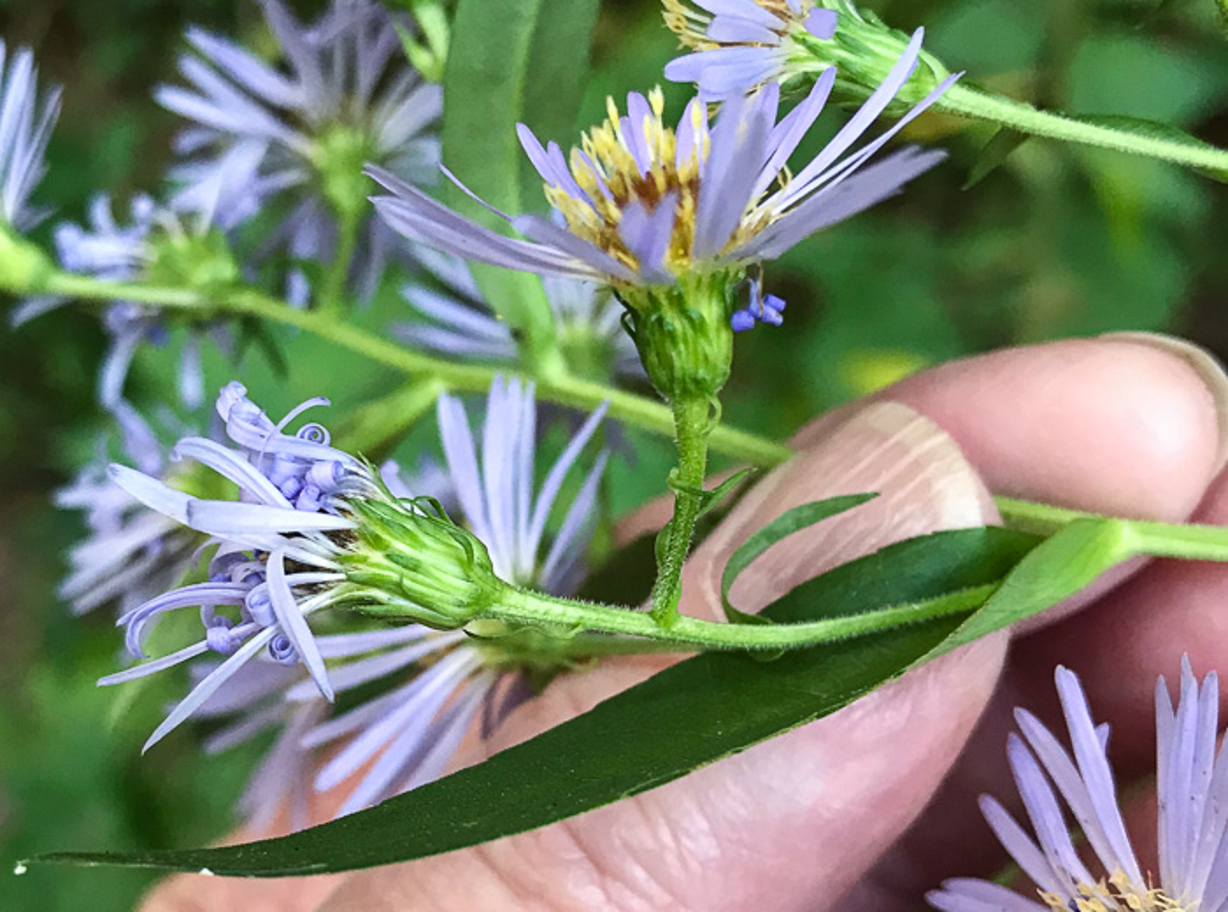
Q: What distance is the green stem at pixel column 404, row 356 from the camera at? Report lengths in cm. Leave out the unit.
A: 14.0
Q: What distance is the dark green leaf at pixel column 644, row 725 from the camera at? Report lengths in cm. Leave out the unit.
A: 10.8
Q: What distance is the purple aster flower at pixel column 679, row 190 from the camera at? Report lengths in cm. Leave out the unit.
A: 10.6
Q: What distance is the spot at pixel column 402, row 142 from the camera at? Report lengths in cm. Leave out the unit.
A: 15.8
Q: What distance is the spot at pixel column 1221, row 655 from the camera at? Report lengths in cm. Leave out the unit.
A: 14.3
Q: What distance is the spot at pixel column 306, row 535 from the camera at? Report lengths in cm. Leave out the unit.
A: 10.0
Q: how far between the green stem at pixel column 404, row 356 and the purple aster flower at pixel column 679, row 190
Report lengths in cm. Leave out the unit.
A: 4.1
